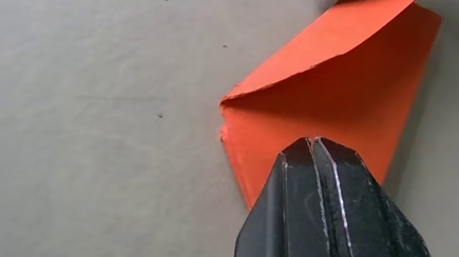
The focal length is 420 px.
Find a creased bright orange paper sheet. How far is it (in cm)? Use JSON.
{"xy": [279, 103], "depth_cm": 12.6}
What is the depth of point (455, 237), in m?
0.12
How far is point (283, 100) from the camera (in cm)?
12.7
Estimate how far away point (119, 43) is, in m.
0.12
